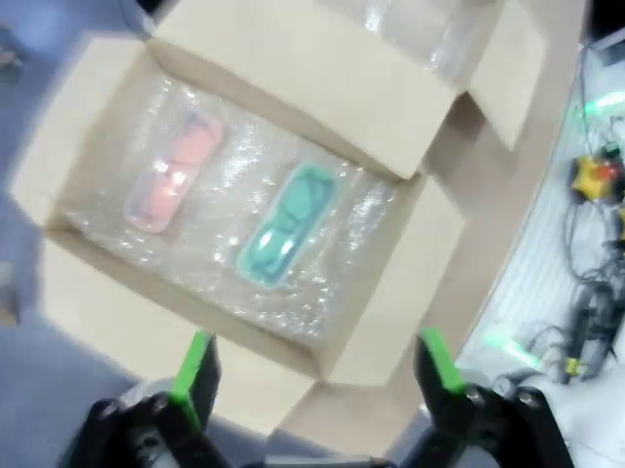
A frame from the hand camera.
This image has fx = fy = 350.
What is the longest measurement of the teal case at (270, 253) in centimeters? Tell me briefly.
It's about 16.8 centimeters long.

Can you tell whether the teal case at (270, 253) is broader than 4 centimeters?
yes

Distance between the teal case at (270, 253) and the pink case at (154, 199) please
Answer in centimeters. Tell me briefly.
Around 16.3 centimeters, point to point.

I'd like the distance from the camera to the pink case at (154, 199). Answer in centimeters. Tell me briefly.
Looks like 41.8 centimeters.

